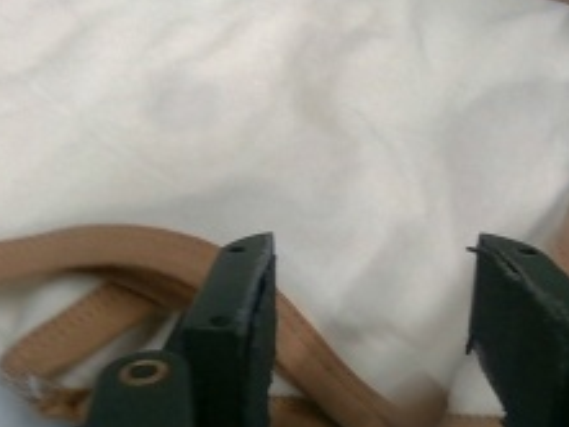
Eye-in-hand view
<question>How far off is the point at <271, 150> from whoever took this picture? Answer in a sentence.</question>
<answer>The photo places the point at <271, 150> at a depth of 6.9 inches.</answer>
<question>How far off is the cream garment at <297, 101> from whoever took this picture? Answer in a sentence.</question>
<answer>The photo places the cream garment at <297, 101> at a depth of 7.4 inches.</answer>
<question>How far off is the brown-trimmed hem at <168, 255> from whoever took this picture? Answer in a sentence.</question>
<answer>The photo places the brown-trimmed hem at <168, 255> at a depth of 4.5 inches.</answer>
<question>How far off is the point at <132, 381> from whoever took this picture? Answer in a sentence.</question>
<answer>The photo places the point at <132, 381> at a depth of 2.5 inches.</answer>
